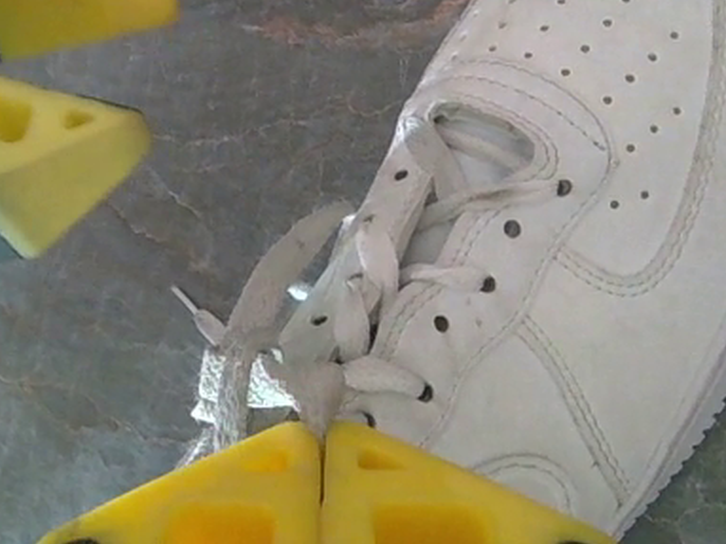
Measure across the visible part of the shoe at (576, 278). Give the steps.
True span ≈ 10.1 cm
Edge pixels: (399, 124), (722, 405)
Span in the image = √((722 − 399)² + (405 − 124)²) = 428 px
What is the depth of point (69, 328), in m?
0.346
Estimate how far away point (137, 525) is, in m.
0.067
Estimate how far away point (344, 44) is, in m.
0.285
